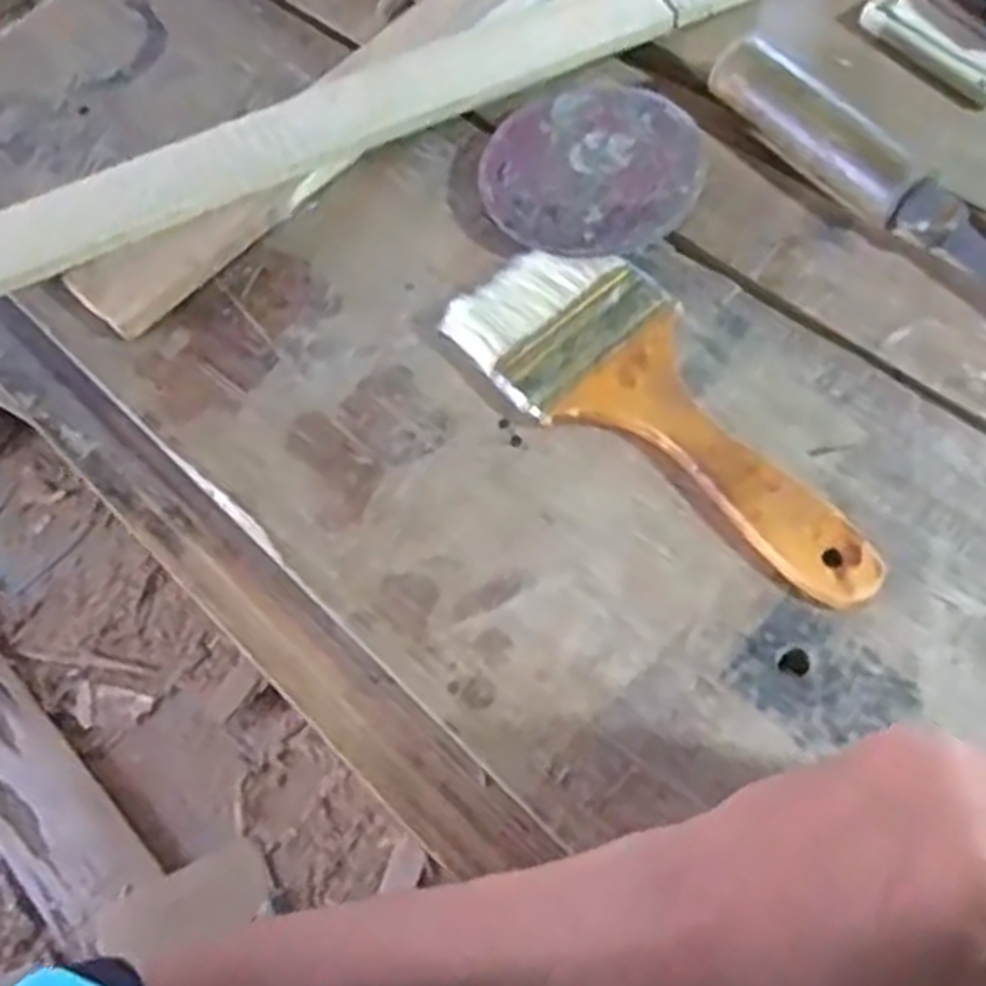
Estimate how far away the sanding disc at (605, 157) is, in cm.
43.4
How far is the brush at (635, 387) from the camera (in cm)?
37.1
